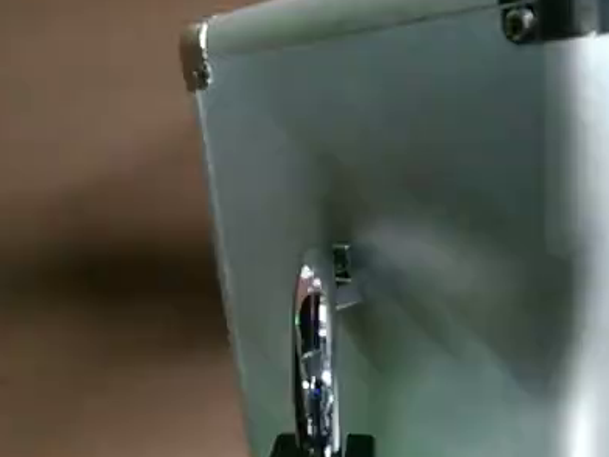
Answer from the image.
Q1. Tell me which of the spot at (274, 247) and the spot at (109, 2) is more distant from the lens.
A1. The spot at (109, 2).

Q2. What's the depth of the spot at (5, 425) in this frame? Measure in inches.
A2. 16.1 inches.

Q3. From the camera's point of view, which is nearer: the spot at (303, 403) or the spot at (606, 188)?
A3. The spot at (606, 188).

